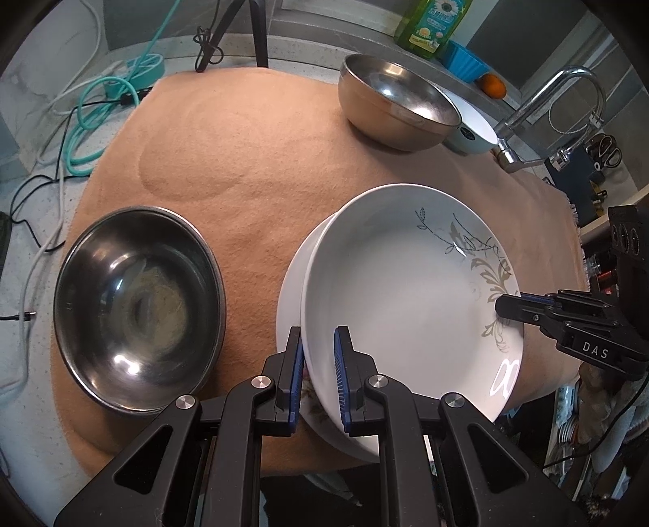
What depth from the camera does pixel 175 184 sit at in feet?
0.573

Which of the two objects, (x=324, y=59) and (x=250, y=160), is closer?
(x=250, y=160)

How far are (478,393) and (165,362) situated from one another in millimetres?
216

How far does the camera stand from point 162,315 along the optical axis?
0.441 ft

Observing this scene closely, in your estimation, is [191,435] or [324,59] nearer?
[191,435]

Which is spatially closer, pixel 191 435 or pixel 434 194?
pixel 191 435

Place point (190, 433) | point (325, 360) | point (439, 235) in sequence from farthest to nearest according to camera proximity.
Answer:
point (439, 235), point (325, 360), point (190, 433)

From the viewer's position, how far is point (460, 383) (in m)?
0.150

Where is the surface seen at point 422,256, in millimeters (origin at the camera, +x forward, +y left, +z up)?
(175, -76, 9)

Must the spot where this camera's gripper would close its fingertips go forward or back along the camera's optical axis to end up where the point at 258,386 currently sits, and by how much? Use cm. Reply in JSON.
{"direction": "back", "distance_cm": 5.6}

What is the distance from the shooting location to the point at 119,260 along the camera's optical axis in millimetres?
114

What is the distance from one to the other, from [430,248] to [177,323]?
0.609ft

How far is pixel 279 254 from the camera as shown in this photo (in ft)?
0.587

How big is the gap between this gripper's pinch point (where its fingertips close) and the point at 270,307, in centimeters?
4.9

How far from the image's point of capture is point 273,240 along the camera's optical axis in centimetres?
18.1

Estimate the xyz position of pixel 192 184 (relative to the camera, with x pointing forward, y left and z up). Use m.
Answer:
(0.178, 0.106, 0.070)

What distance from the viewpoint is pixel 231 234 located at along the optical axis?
17.5 centimetres

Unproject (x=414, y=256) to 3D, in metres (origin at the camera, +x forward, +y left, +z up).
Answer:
(0.173, -0.069, 0.009)

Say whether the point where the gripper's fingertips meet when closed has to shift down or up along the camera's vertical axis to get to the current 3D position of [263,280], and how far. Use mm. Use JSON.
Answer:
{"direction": "up", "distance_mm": 27}

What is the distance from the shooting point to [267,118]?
22.2cm

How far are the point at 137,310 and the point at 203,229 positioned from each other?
7.7cm

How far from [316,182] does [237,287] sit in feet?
0.368

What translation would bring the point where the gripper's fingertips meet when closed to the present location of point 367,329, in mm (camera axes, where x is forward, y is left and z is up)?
(18, -29, -3)

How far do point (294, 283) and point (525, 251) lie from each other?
0.352 m

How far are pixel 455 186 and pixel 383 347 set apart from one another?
0.230m

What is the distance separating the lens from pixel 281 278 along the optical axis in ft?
0.570

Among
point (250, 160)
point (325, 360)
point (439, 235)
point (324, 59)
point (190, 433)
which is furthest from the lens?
point (324, 59)
